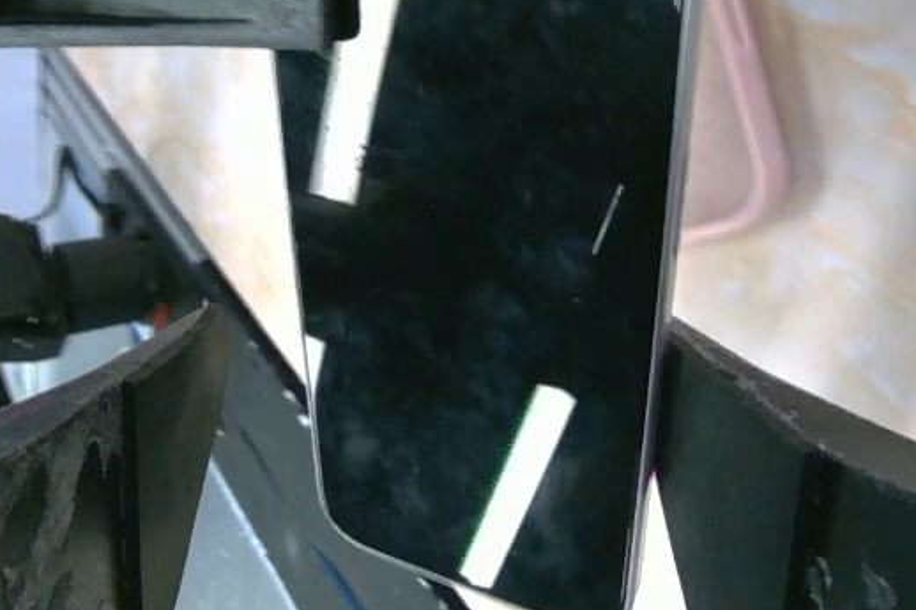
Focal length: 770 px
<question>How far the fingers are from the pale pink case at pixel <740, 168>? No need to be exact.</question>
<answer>About 0.10 m straight-line.</answer>
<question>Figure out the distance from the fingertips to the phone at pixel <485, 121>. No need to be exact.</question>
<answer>roughly 0.05 m</answer>
